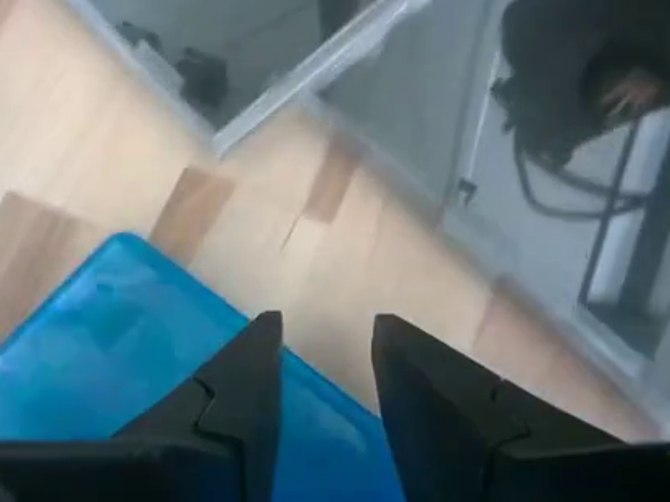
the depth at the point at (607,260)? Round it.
14 centimeters
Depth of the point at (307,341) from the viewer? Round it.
13 centimeters
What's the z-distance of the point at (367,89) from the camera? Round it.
15 centimeters
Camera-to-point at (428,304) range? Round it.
13 centimeters
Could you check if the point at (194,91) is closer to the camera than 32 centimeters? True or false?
true
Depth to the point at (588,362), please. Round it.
13 centimeters
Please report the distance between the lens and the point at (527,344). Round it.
13 centimeters
